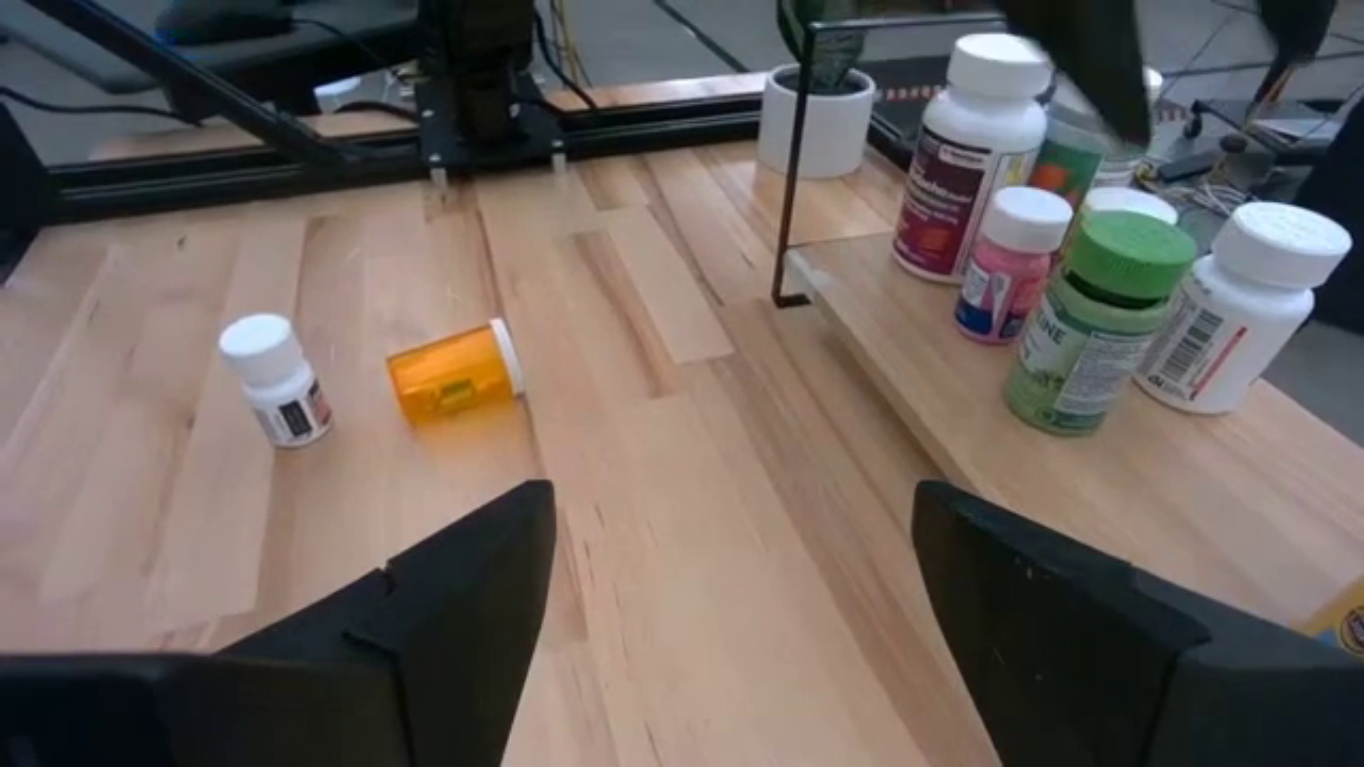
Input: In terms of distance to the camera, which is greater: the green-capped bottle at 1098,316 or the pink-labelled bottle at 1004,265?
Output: I'd go with the pink-labelled bottle.
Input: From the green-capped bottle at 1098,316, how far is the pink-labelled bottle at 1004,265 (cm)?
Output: 6.9 centimetres or so.
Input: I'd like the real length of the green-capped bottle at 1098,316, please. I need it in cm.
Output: Approximately 10.3 centimetres.
